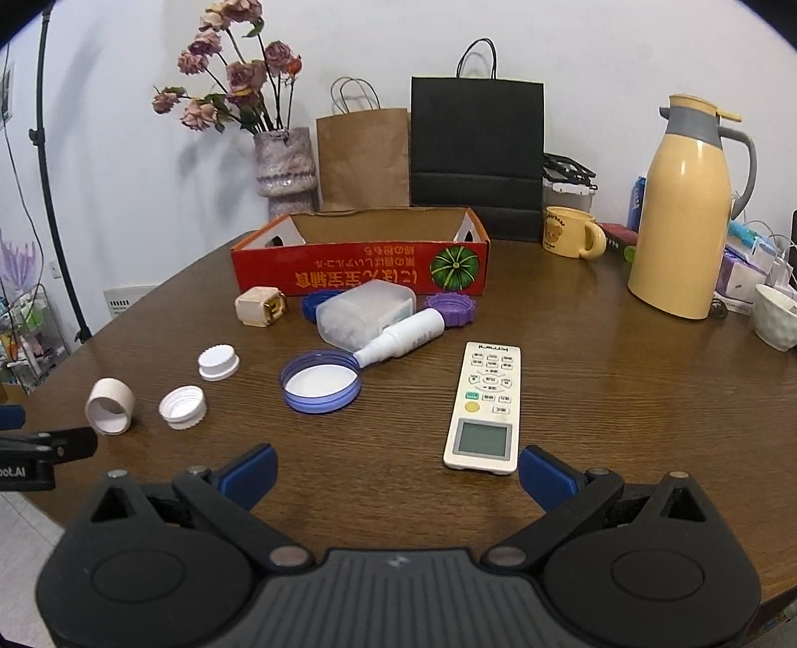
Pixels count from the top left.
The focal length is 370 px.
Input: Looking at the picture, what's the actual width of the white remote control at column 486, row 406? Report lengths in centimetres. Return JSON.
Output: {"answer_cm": 4.7}
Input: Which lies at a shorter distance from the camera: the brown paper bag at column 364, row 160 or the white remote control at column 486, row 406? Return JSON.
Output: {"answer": "white remote control"}
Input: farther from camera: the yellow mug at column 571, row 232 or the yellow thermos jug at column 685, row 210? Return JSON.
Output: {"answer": "yellow mug"}
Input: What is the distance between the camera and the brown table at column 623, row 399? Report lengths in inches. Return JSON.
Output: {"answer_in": 11.1}
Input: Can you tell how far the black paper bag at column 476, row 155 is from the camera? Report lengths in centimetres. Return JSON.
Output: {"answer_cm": 61.3}
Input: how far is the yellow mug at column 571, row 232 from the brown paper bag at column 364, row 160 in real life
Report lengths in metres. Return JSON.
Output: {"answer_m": 0.438}
